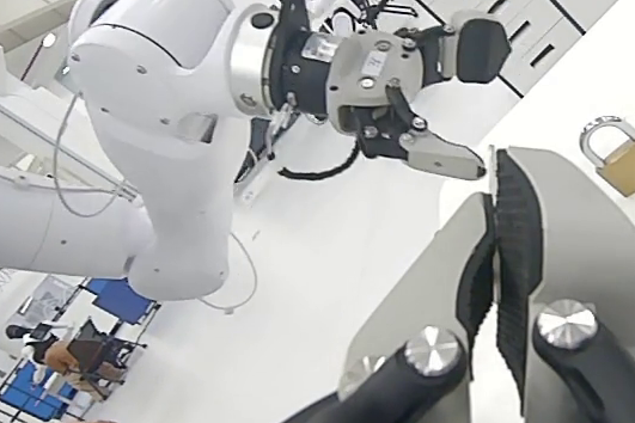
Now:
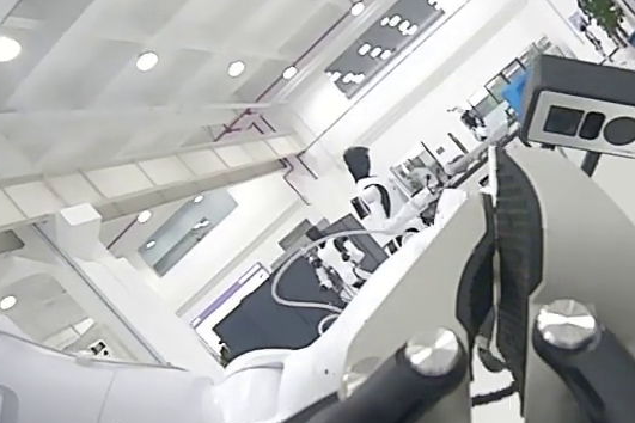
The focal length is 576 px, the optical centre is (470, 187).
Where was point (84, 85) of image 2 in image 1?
out of view
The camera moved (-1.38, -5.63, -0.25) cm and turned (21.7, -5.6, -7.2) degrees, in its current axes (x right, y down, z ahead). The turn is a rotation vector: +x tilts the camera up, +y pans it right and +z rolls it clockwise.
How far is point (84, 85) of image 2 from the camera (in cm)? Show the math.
Same point in image 1: out of view, so can't triangulate
Depth by eye ~ 500.4 cm
